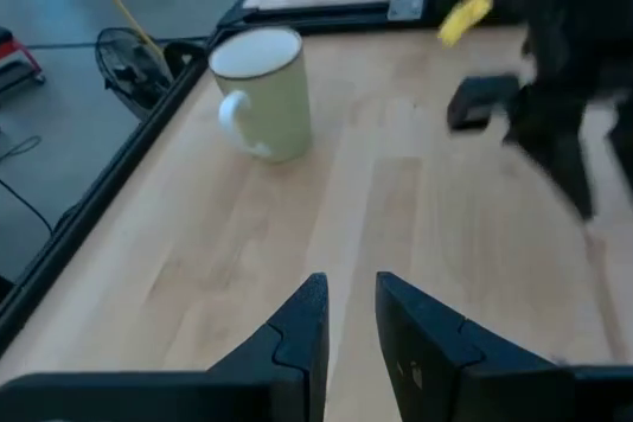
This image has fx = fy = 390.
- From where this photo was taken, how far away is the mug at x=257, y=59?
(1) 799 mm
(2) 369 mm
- (2) 369 mm
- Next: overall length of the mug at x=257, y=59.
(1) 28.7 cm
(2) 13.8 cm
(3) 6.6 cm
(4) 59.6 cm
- (2) 13.8 cm
